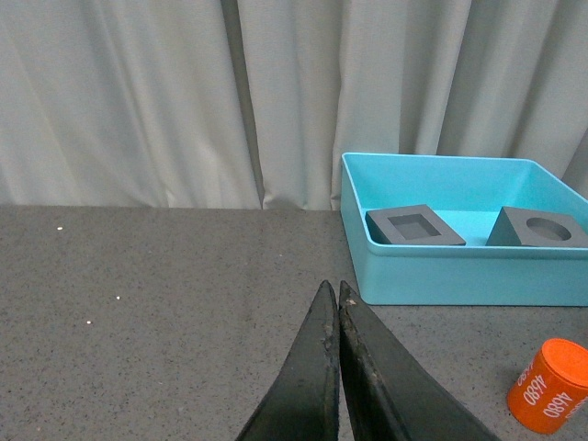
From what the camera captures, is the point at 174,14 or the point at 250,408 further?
the point at 174,14

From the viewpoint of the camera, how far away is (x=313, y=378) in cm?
6.5

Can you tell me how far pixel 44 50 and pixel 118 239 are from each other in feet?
0.882

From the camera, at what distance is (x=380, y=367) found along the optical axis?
68 millimetres

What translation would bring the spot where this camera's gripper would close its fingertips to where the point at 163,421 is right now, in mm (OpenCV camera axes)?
(-128, 159, 228)

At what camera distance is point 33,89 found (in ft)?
1.668

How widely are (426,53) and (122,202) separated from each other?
0.530m

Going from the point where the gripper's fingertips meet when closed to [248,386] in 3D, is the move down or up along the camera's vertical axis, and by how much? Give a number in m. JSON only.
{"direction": "down", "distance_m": 0.140}

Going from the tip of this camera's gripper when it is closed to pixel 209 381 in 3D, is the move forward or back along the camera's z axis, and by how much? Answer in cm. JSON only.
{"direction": "forward", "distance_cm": 26.2}

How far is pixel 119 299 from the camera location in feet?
1.477

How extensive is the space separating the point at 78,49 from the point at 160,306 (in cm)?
35.7

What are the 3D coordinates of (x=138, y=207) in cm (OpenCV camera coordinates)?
(-26.6, -3.2, 62.6)

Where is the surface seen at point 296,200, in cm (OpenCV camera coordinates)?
(0.5, -4.3, 62.2)

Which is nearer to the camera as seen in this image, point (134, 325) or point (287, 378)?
point (287, 378)

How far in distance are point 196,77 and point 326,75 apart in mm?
185

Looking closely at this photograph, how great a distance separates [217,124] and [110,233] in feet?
0.768

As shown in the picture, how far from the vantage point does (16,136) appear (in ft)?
1.802

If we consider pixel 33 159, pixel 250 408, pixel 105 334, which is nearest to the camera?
pixel 250 408

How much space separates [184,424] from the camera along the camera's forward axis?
1.077ft

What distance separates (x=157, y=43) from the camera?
484 millimetres

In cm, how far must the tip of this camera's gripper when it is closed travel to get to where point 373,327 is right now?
2.4

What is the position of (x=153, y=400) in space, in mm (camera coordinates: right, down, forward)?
(-133, 165, 346)

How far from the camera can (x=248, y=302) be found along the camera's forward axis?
17.86 inches

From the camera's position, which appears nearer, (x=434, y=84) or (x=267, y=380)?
(x=267, y=380)

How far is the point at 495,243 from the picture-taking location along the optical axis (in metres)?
0.516

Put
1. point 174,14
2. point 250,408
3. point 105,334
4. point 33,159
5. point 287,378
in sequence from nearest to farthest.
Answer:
point 287,378 < point 250,408 < point 105,334 < point 174,14 < point 33,159

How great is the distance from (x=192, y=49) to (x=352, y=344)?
502mm
